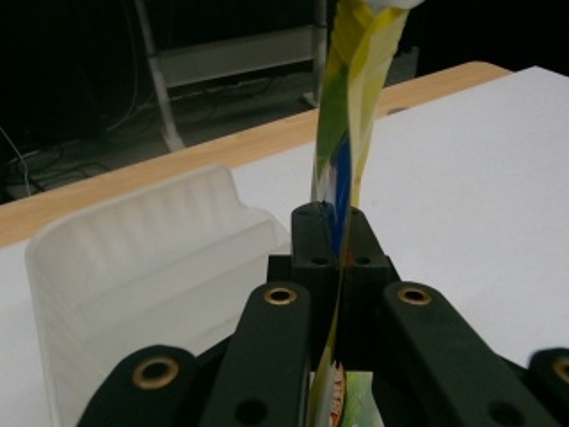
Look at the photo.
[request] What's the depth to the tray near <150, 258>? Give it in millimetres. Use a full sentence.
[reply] Measured from the camera, the tray near <150, 258> is 255 millimetres away.
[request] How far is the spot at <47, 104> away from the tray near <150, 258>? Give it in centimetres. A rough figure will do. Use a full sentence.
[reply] A straight line from the spot at <47, 104> to the tray near <150, 258> would be 156 centimetres long.
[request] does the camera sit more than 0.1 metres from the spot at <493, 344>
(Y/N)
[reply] Y
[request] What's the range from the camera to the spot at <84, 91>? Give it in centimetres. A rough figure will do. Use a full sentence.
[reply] Looking through the camera, the spot at <84, 91> is about 140 centimetres away.
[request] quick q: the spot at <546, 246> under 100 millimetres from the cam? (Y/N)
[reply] N
